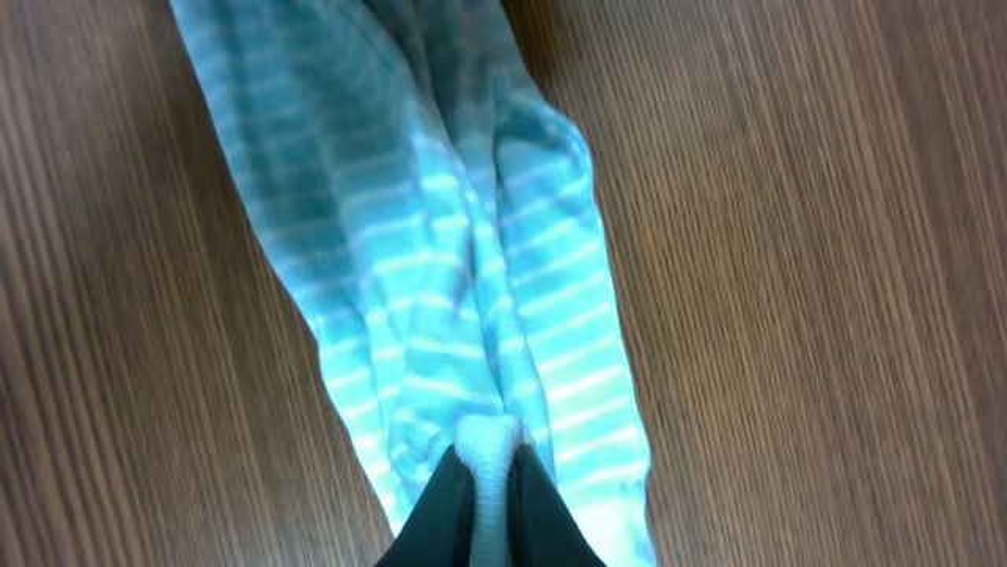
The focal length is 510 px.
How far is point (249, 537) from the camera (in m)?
0.169
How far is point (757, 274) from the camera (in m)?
0.166
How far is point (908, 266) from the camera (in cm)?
16.6
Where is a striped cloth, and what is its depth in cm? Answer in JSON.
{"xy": [411, 164], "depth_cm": 15.3}
